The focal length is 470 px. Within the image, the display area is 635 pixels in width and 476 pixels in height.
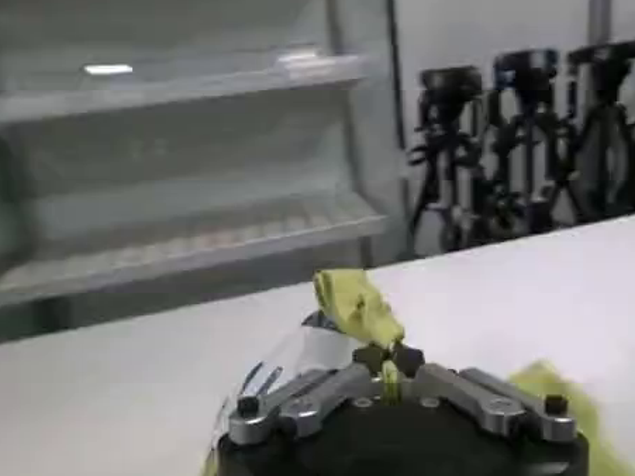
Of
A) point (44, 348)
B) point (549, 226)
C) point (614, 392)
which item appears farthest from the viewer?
point (549, 226)

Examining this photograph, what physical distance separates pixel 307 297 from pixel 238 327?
9.7 cm

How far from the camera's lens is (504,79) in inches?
48.04

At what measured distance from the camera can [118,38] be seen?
50.33 inches

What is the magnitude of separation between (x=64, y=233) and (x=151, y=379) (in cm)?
103.8

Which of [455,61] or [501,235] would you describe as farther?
[455,61]

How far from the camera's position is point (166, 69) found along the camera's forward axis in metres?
1.314

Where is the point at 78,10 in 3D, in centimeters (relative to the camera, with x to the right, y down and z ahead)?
(-60.9, -58.1, 124.5)

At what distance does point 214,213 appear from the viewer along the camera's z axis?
1373mm

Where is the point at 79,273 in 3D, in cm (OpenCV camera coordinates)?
(-51.3, 7.8, 105.4)

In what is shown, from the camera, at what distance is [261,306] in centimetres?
60.7

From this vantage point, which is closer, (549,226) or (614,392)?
(614,392)

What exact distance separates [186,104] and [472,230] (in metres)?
0.860

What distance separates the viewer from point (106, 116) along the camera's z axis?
130.5cm

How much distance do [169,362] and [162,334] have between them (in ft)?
0.248

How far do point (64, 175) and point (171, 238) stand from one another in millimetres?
383

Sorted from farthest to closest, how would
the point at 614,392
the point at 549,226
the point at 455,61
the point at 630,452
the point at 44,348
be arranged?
the point at 455,61 → the point at 549,226 → the point at 44,348 → the point at 614,392 → the point at 630,452

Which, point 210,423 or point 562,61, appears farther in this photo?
point 562,61

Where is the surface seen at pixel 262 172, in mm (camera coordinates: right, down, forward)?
(-161, -196, 1417)

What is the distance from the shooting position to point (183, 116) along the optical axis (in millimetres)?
1340

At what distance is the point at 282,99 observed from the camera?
1.377 metres

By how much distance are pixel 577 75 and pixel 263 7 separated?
1008mm

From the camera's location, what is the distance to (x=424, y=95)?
1314 millimetres
